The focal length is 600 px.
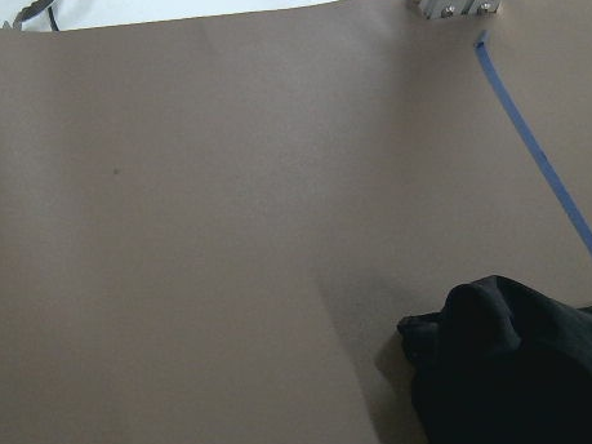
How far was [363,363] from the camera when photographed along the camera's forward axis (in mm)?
320

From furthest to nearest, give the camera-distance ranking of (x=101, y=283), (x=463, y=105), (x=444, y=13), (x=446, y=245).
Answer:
(x=444, y=13)
(x=463, y=105)
(x=446, y=245)
(x=101, y=283)

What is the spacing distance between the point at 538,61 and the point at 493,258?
187 millimetres

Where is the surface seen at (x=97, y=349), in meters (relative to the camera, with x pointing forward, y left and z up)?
(0.298, 0.100, -0.064)

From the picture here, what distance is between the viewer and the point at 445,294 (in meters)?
0.350

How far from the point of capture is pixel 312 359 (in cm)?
31.6

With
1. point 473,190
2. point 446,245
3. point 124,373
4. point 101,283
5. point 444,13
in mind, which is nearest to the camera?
point 124,373

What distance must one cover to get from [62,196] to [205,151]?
88 millimetres

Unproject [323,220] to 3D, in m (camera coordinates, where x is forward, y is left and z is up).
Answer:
(0.360, -0.016, 0.001)

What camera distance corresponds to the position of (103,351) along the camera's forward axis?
0.977ft

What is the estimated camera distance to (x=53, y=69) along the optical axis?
380 millimetres

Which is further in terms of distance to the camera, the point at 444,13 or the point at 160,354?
the point at 444,13

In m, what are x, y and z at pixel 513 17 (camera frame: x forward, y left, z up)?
(0.486, -0.174, 0.163)

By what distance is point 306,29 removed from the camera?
43.8cm

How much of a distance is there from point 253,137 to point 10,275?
16.3cm

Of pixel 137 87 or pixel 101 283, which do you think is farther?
pixel 137 87

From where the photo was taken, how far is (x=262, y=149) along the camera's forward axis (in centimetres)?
37.8

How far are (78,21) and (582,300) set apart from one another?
1.543ft

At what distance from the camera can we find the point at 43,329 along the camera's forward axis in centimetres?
29.8

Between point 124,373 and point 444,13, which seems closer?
point 124,373

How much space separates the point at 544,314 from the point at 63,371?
9.53 inches

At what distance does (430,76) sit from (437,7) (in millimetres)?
57

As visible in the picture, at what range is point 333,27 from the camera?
0.443 meters
